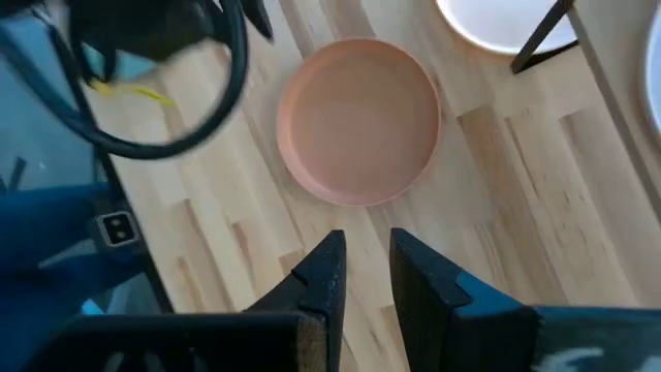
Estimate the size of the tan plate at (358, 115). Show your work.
Physical size: about 19.1 cm
Opposite edges: (358, 39), (358, 205)
Size in the image = 205 - 39 = 166 px
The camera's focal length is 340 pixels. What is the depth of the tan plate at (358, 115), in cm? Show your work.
Depth = focal length * physical size / size in the image = 340 * 19.1 / 166 = 39.1 cm
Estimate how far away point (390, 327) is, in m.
0.407
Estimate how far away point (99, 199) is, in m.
0.455
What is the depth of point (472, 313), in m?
0.057
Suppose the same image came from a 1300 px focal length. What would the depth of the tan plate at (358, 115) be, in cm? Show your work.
Depth = focal length * physical size / size in the image = 1300 * 19.1 / 166 = 149.6 cm
